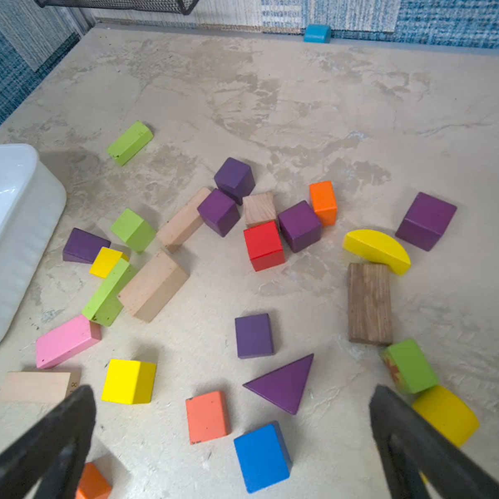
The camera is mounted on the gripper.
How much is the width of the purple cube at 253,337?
Maybe 3.0 centimetres.

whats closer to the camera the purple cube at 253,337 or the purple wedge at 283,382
That would be the purple wedge.

